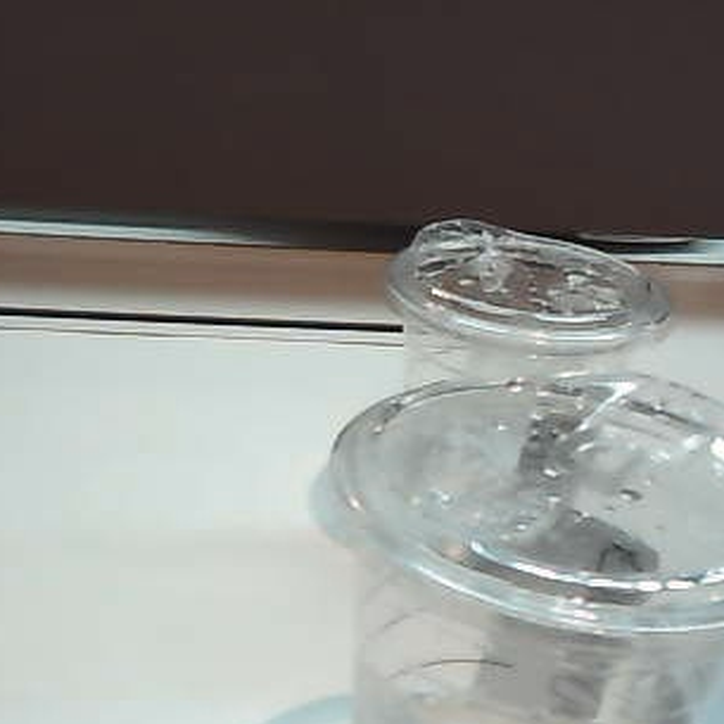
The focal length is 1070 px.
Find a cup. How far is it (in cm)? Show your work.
Location: (497, 302)
Endpoints: (391, 307), (656, 285)
Apparent span = √((656 - 391)² + (307 - 285)²) = 266 px
True span ≈ 9.1 cm
Depth = focal length · true span / apparent span = 1070 · 9.1 / 266 = 36.6 cm
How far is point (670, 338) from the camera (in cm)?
63.0
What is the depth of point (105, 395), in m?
0.520
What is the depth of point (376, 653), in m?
0.222
